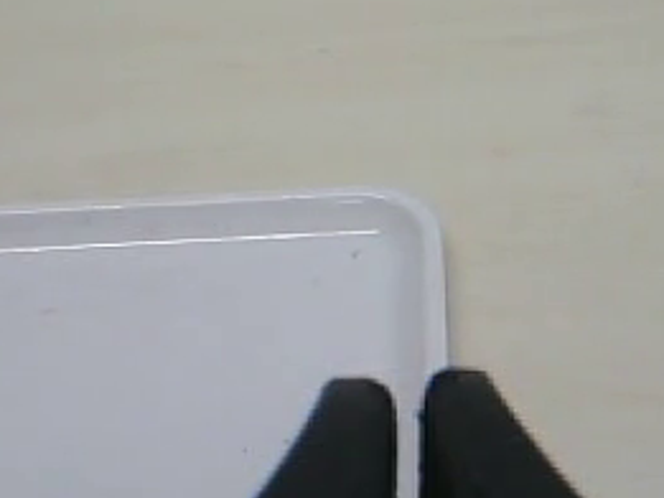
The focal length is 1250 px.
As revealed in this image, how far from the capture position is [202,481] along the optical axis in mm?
366

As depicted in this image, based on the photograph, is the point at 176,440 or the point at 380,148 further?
the point at 380,148

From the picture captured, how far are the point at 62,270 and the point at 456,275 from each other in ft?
0.461

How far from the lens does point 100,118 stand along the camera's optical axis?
537mm

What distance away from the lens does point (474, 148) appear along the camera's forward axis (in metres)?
0.490

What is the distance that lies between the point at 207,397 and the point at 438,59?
0.221 metres

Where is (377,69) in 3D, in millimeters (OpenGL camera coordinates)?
(20, 79, -549)

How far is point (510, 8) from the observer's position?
58.4cm

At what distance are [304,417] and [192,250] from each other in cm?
9.7

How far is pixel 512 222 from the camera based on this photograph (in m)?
0.449

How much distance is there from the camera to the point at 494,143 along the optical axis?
1.614 ft

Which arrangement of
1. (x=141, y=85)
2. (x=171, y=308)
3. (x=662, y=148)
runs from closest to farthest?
(x=171, y=308) < (x=662, y=148) < (x=141, y=85)

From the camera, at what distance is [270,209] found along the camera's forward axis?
0.454 m

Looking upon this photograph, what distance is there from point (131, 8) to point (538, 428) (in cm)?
34.5

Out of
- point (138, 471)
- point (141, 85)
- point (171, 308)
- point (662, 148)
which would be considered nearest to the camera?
point (138, 471)

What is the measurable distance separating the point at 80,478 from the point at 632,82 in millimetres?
282

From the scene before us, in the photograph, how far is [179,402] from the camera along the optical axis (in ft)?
1.285

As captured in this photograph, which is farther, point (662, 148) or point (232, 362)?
point (662, 148)

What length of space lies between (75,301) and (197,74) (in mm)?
160

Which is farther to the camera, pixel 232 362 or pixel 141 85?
pixel 141 85

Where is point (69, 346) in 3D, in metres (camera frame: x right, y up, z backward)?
(-0.086, -0.032, -0.417)

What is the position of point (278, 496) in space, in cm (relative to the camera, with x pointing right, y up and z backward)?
(-0.4, -1.8, -9.2)

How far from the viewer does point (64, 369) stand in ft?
1.340
